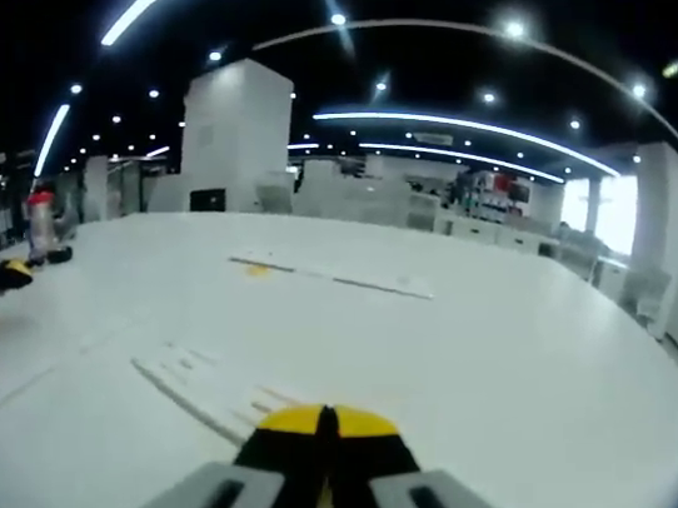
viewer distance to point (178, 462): 7 cm.
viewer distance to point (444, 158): 488 cm.
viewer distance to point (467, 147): 467 cm.
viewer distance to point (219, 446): 9 cm.
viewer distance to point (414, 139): 488 cm.
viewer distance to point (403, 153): 507 cm.
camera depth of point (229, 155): 260 cm.
